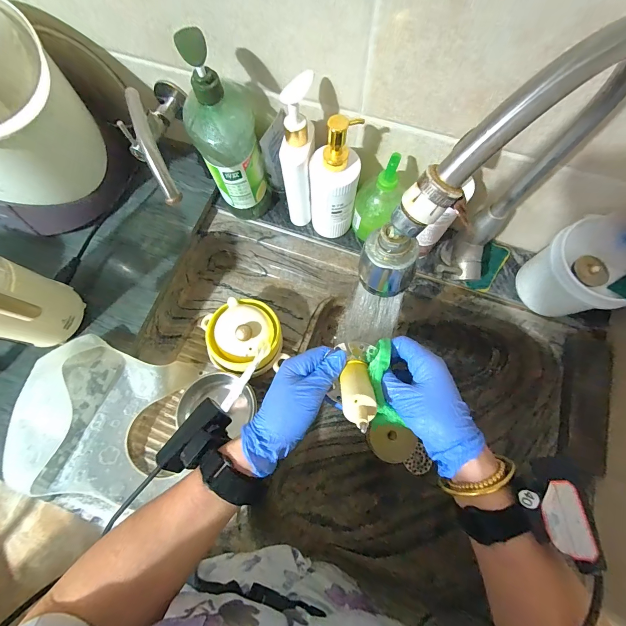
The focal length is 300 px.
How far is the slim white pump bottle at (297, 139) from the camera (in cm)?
46.2
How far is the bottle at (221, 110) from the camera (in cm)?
45.2
